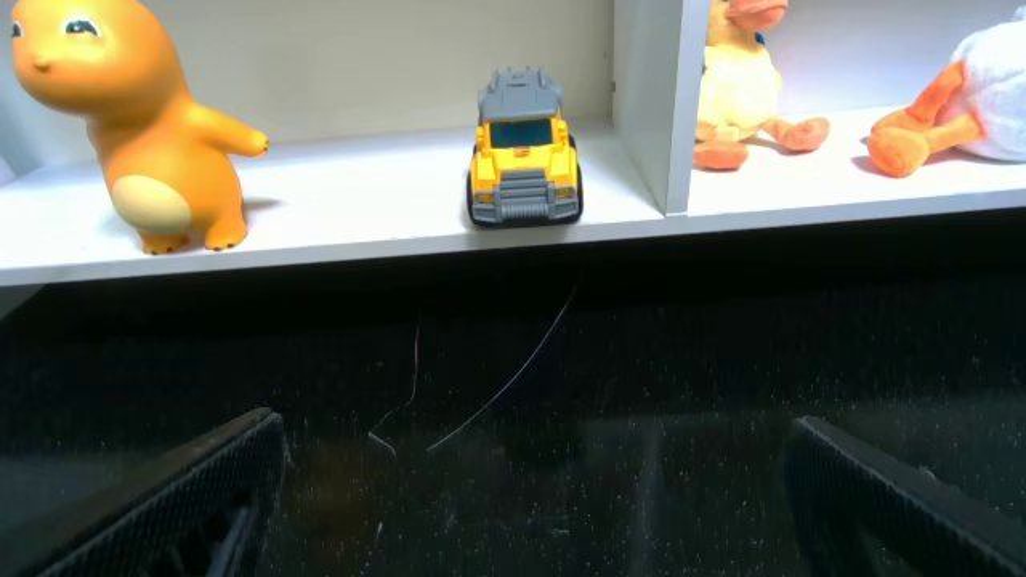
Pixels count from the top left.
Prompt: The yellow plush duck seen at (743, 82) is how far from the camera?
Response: Estimated at 34.1cm.

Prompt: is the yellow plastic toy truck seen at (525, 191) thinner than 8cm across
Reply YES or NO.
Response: YES.

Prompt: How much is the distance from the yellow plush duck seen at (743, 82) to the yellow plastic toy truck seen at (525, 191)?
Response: Somewhere around 18.0cm.

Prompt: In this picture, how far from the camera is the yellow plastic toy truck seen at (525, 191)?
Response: Looks like 28.1cm.

